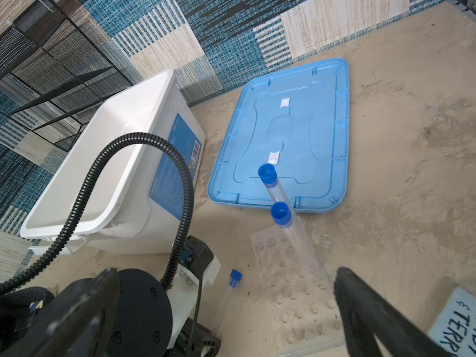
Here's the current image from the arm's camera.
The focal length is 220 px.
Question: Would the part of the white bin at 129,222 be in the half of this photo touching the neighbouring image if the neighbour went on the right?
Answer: no

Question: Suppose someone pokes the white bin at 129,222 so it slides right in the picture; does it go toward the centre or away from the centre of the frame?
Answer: toward the centre

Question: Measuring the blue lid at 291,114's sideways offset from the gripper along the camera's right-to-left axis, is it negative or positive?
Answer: negative

